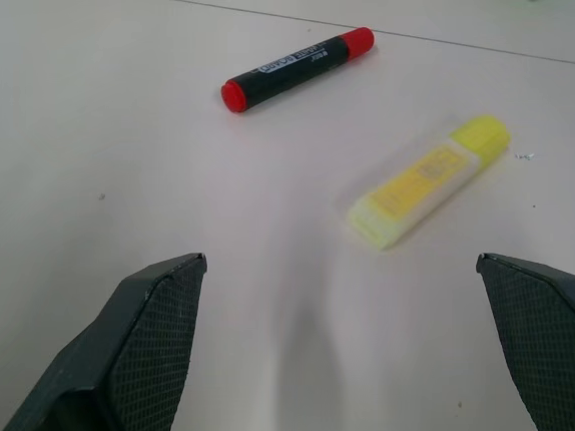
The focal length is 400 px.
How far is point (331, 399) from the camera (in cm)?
13.1
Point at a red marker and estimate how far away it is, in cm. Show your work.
Location: (297, 69)
Opposite edges: (292, 54), (305, 82)
Apparent span = √((305 - 292)² + (82 - 54)²) = 31 px
Real span ≈ 1.7 cm
Depth = focal length × real span / apparent span = 400 × 1.7 / 31 = 21.9 cm
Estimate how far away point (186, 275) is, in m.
0.089
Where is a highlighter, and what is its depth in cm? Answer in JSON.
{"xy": [432, 178], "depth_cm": 18.9}
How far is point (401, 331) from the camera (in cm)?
14.8
